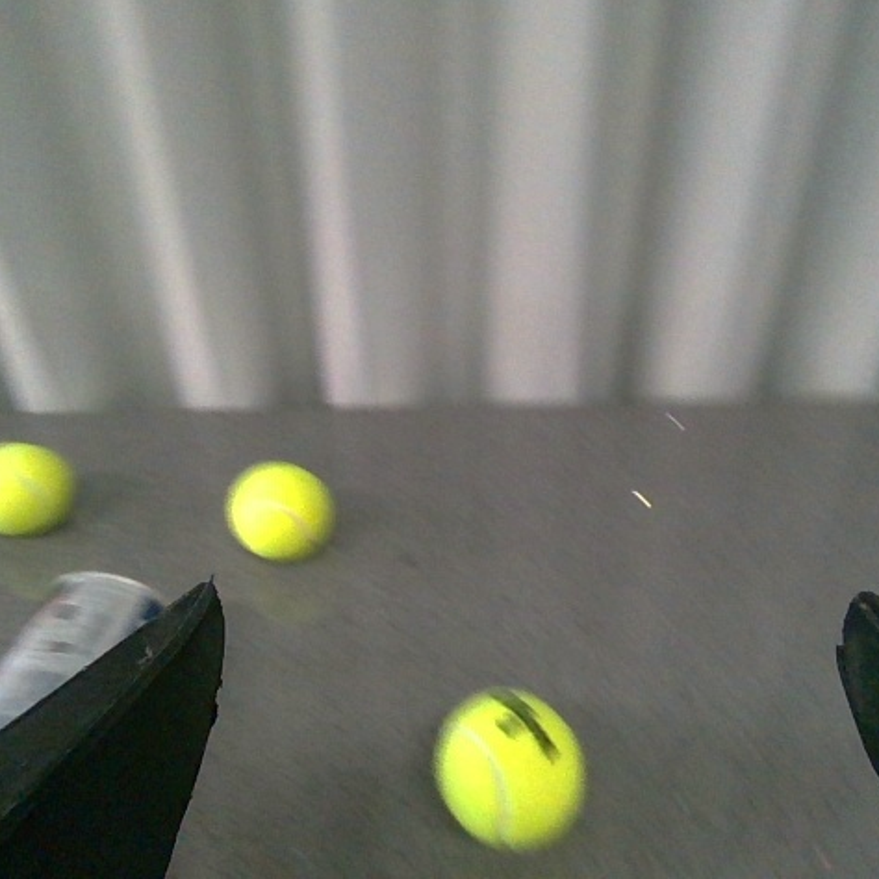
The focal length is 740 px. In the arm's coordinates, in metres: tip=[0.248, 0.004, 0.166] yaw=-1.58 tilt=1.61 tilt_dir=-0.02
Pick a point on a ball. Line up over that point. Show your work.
Ball: at (507, 753)
Where the gripper would land: below the picture
Error right in the picture ≈ 0.009 m
Error up in the picture ≈ 0.145 m
Picture right, in the arm's axes = (cos(yaw), sin(yaw)) = (cos(-1.58), sin(-1.58)) = (-0.009, -1.000)
Picture up, in the arm's axes = (-sin(yaw), cos(yaw)) = (1.000, -0.009)
Move = error right × picture right + error up × picture up = 0.009 × (-0.009, -1.000) + 0.145 × (1.000, -0.009) = (0.145, -0.010) m
New position = tip + move = (0.248, 0.004) + (0.145, -0.010) = (0.393, -0.006) m
Length of the move = √(0.145² + (-0.010)²) = 0.145 m
Lined up to begin with (within 0.02 m)? 0.145 ≥ 0.02, so no
